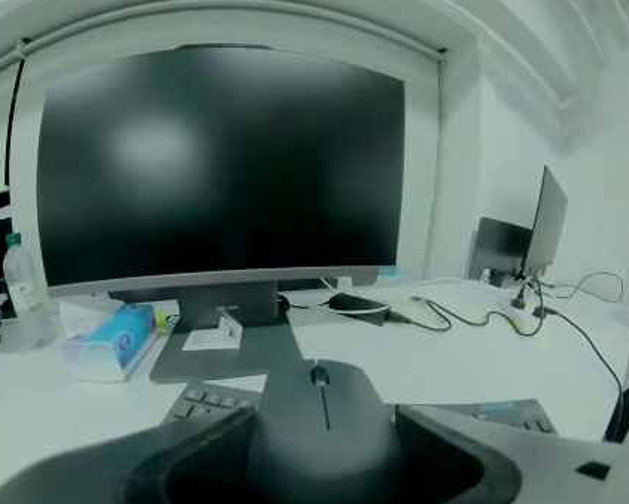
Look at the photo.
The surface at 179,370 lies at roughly 247mm from the camera.
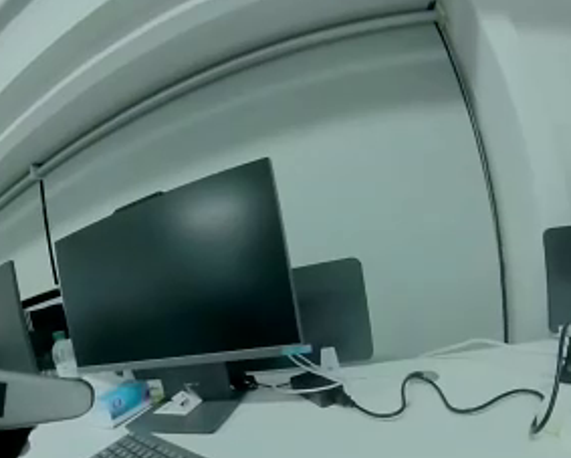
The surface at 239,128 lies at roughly 1059mm from the camera.
